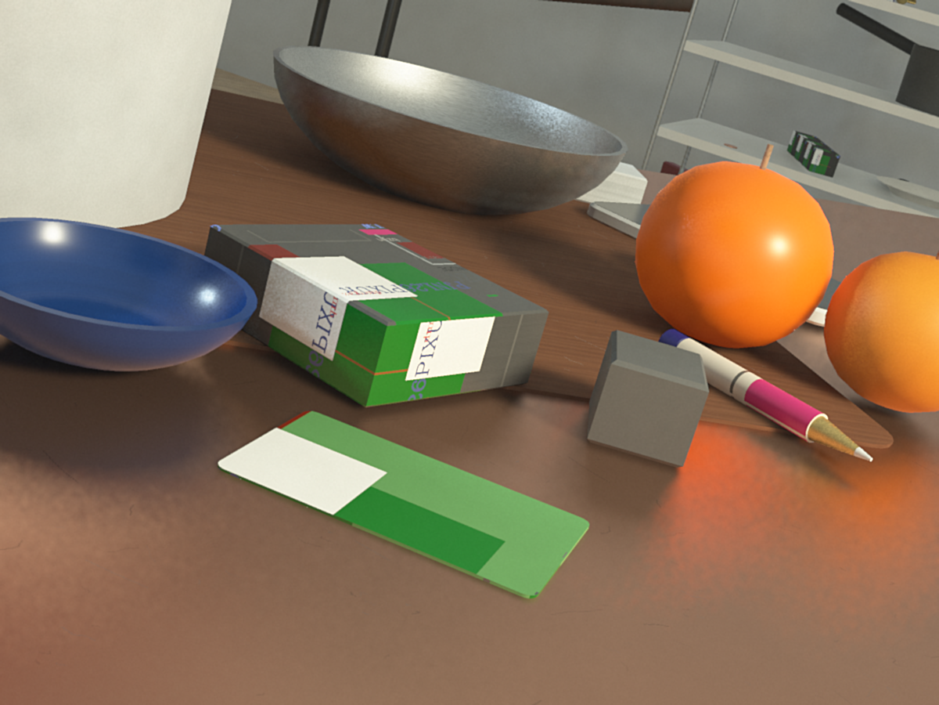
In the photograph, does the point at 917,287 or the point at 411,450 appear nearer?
the point at 411,450

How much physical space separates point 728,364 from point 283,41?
405.3cm

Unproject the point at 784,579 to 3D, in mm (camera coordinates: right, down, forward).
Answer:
(84, 61, 371)

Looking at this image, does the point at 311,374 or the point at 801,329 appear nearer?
the point at 311,374

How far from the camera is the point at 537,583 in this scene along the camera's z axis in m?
0.328

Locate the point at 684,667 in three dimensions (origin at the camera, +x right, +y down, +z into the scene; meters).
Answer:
(0.048, 0.071, 0.310)

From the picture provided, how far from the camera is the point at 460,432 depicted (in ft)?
1.338

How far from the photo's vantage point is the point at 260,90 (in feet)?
14.158

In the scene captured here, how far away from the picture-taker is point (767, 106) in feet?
12.625

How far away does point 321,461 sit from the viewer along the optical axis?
1.181 ft

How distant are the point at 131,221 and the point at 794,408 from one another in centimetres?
24.7

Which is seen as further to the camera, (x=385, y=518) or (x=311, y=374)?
(x=311, y=374)

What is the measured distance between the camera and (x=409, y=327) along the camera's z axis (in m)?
0.401

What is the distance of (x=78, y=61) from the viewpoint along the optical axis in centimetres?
45.9

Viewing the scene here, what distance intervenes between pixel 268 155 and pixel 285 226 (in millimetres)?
229

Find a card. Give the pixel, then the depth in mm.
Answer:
(411, 500), 352 mm

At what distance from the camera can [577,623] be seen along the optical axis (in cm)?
31.7

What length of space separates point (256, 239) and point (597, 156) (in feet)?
0.813
